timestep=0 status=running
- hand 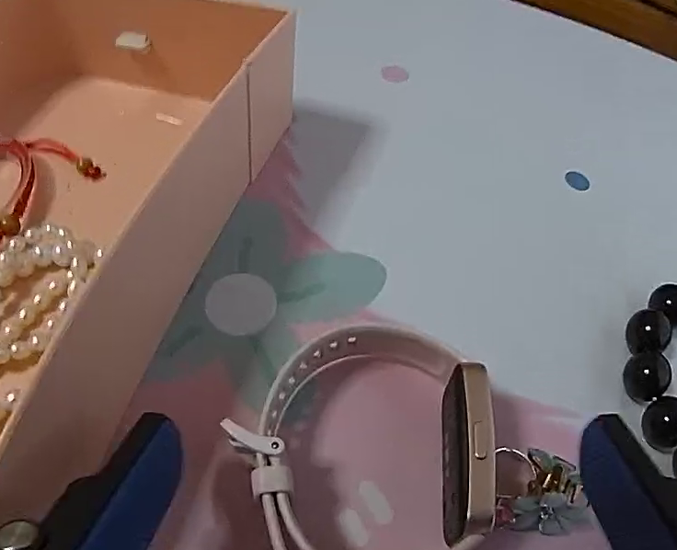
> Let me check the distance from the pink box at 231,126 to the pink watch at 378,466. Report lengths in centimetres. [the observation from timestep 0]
From the pink box at 231,126 to the pink watch at 378,466 it is 10.2 centimetres.
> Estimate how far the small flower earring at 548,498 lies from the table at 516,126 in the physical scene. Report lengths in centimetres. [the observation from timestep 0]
From the table at 516,126 to the small flower earring at 548,498 it is 15.1 centimetres.
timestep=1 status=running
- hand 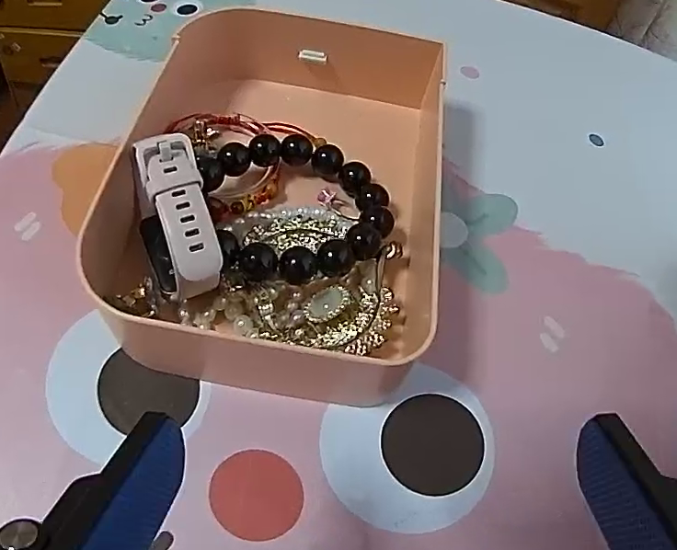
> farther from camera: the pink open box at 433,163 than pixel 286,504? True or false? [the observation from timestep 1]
true
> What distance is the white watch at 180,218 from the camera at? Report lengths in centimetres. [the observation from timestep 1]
In camera coordinates, the white watch at 180,218 has a depth of 18.3 centimetres.
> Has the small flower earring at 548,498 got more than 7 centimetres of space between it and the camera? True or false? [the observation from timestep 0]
true
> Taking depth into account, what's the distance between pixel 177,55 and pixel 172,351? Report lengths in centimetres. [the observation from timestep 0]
The estimated distance from pixel 172,351 to pixel 177,55 is 11.3 centimetres.
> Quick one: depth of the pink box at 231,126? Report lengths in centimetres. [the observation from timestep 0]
The estimated depth of the pink box at 231,126 from the camera is 15.8 centimetres.
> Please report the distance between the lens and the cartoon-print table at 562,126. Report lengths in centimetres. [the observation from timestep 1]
The camera's distance to the cartoon-print table at 562,126 comes out to 32.2 centimetres.
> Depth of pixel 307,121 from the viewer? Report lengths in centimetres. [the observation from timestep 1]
Measured from the camera, pixel 307,121 is 28.9 centimetres away.
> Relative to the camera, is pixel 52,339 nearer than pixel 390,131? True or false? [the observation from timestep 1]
true
